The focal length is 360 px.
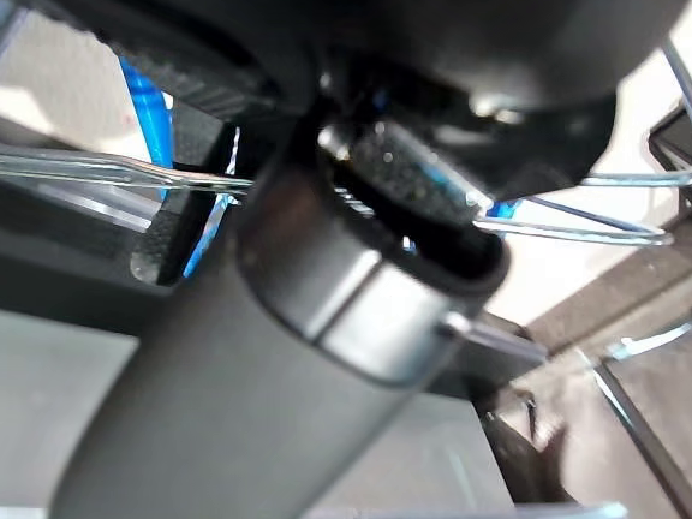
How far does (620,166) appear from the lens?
83.0 cm

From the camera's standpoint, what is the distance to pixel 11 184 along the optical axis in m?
0.497

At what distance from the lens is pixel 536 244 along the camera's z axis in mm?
1007

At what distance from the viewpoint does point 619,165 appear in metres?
0.827

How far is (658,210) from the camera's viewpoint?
3.210 ft

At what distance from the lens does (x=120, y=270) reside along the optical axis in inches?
24.72

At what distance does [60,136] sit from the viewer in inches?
22.70

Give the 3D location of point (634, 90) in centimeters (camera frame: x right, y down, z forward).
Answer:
(54.6, -31.9, 70.7)

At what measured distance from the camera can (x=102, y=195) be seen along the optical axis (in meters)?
0.529
